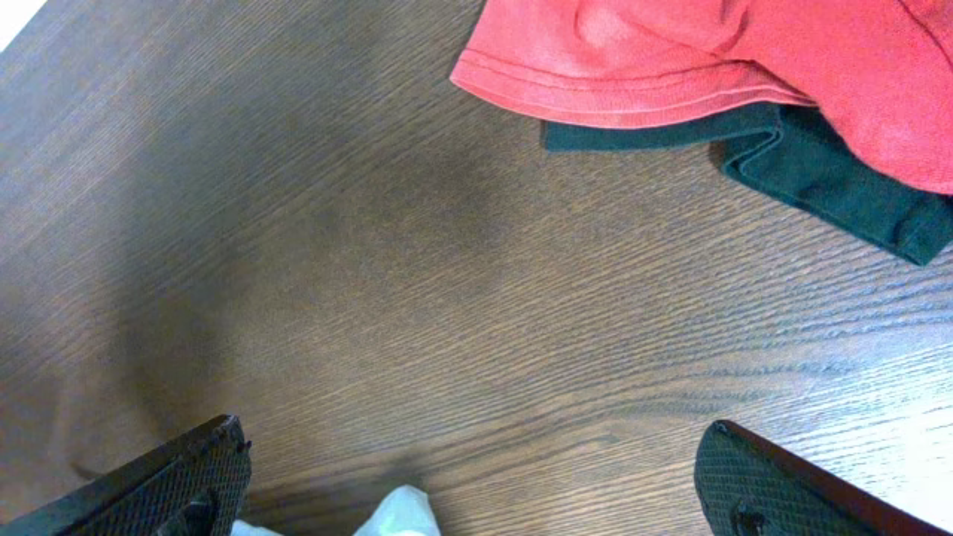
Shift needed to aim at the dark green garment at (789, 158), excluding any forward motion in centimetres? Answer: 12.3 cm right, 3.2 cm up
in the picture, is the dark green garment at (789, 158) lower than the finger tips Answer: no
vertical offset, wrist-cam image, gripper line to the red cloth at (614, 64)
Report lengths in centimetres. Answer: 6.4 cm up
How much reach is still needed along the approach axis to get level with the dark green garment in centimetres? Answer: approx. 11.7 cm
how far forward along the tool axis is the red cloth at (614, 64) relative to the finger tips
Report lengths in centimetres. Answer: approx. 15.5 cm
